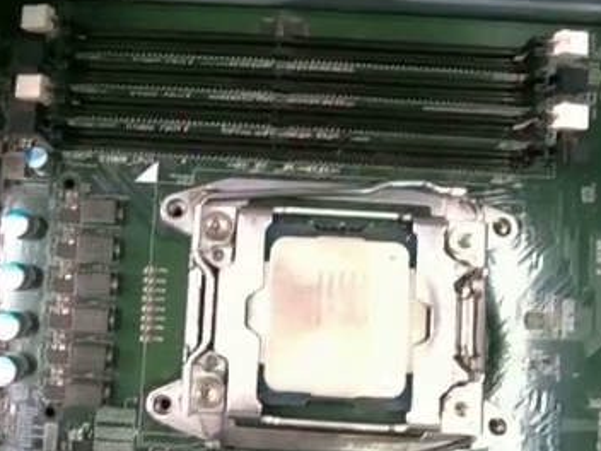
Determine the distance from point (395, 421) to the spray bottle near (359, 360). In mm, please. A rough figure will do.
not in the image
